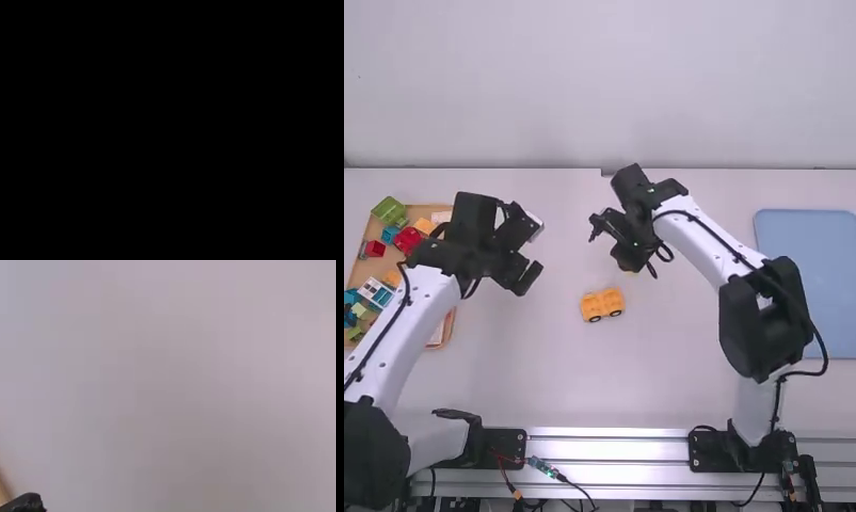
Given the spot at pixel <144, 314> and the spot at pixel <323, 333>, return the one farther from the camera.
That's the spot at pixel <144, 314>.

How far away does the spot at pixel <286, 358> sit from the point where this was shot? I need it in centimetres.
The depth is 26.8 centimeters.

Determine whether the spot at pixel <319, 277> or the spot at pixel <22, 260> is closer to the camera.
Pretty sure it's the spot at pixel <319, 277>.

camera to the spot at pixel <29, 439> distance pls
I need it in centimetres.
The depth is 32.3 centimeters.

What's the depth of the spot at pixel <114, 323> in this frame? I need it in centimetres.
I'd estimate 30.6 centimeters.

